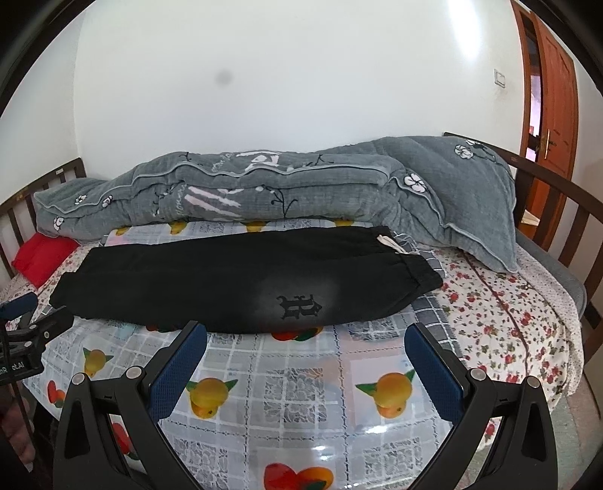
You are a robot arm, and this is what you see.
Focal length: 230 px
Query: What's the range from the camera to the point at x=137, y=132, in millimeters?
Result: 723 millimeters
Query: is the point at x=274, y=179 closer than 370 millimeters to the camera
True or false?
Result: false
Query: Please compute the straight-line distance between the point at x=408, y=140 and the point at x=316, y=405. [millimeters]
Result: 781 millimeters
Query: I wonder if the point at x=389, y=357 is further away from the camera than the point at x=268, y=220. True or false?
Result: false
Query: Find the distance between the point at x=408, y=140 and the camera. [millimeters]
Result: 658 millimeters
